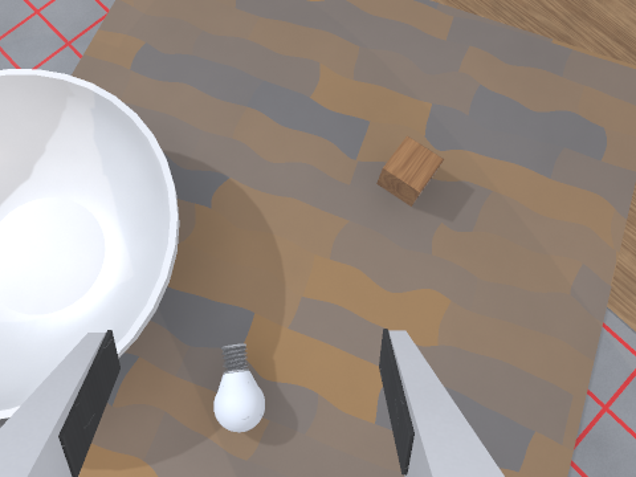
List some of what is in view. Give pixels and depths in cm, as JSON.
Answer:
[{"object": "bulb", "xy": [237, 392], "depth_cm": 21.4}, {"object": "cube", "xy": [410, 171], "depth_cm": 24.5}, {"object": "bowl", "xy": [9, 239], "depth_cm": 24.6}]

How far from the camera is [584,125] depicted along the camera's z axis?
0.916 ft

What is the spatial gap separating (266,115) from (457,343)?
0.153 m

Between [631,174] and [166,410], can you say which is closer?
[166,410]

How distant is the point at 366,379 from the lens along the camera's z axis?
23.9 centimetres

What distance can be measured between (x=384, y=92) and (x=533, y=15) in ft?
3.643

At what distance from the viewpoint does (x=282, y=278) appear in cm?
25.0

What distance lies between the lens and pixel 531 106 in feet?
0.923

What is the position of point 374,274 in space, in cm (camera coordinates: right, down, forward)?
(2.8, 1.8, 25.2)

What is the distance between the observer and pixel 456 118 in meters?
0.278

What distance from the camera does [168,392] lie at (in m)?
0.233

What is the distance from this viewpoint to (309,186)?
0.264 meters

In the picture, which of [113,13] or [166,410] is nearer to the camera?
[166,410]

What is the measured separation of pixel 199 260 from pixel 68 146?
0.088m

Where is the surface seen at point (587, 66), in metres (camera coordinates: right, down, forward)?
(0.149, -0.095, 0.289)

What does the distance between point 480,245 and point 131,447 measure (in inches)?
7.54

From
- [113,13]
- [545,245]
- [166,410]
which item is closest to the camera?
[166,410]

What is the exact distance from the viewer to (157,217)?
9.31 inches
